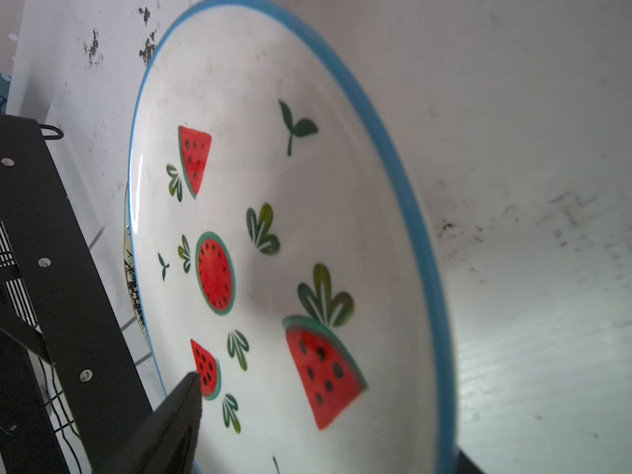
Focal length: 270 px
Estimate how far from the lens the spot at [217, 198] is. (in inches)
5.2 inches
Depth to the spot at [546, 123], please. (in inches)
4.1 inches
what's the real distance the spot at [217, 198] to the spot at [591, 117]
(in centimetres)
14.9 centimetres
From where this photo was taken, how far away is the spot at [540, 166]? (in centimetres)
10.8 centimetres
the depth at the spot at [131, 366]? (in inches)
8.7 inches
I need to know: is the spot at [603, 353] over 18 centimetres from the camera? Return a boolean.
false
